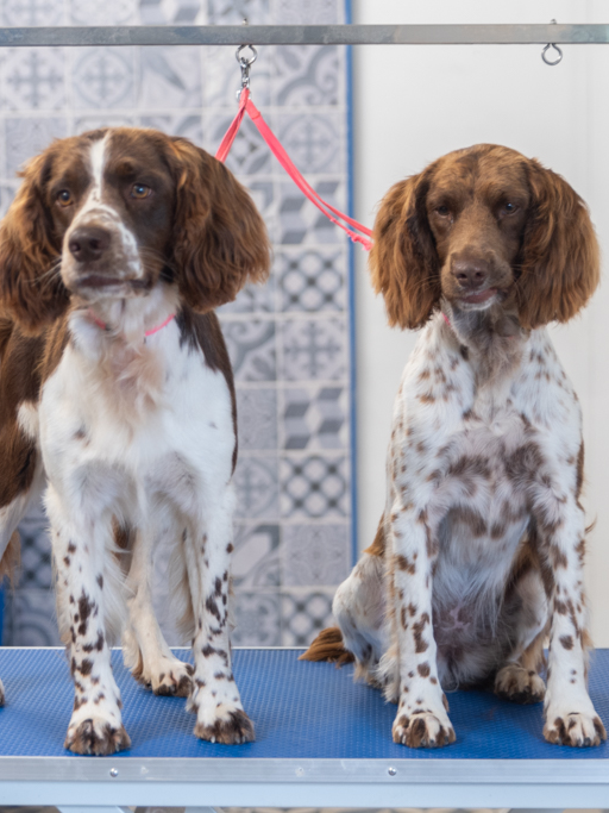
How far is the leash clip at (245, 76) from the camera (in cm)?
399.5
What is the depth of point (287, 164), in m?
4.084
